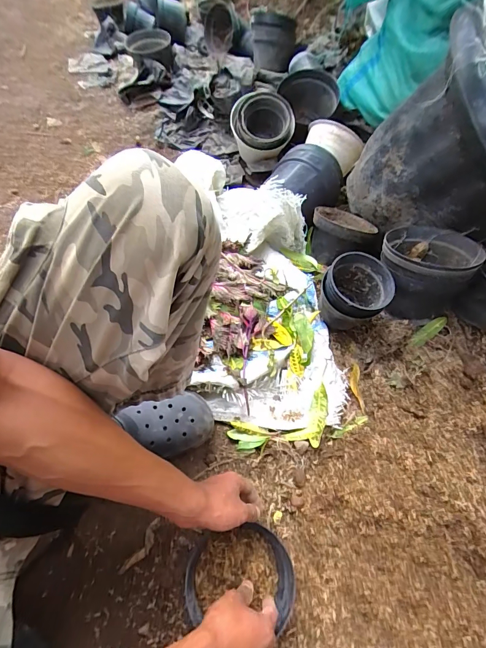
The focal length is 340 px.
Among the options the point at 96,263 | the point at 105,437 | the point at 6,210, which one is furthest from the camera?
the point at 6,210

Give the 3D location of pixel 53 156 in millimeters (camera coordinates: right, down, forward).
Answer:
(-554, -490, 1001)

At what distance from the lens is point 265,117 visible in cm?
97.2

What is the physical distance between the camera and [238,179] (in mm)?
985

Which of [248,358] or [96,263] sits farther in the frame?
[248,358]

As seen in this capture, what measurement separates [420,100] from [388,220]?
240 mm

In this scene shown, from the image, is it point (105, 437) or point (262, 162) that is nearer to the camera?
point (105, 437)

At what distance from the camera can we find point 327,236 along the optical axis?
77.5cm

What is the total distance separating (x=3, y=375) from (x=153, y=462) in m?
0.169

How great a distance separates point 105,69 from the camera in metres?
1.243

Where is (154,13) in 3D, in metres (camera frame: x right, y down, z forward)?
(-0.328, -1.147, 1.269)

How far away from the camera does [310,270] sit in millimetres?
780

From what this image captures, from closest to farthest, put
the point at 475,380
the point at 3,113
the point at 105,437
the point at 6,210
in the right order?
1. the point at 105,437
2. the point at 475,380
3. the point at 6,210
4. the point at 3,113

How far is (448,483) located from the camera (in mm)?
530

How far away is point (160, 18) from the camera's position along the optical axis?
3.943ft

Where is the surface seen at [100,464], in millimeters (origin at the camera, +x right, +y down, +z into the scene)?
(-132, 130, 318)

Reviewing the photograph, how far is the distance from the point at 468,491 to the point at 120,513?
0.539 metres

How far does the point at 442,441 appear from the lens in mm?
603

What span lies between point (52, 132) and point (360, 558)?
4.491ft

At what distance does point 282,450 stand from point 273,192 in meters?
0.522

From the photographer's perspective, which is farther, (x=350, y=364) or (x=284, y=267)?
(x=284, y=267)

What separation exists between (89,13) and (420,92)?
55.53 inches

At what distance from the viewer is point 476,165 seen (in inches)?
23.13
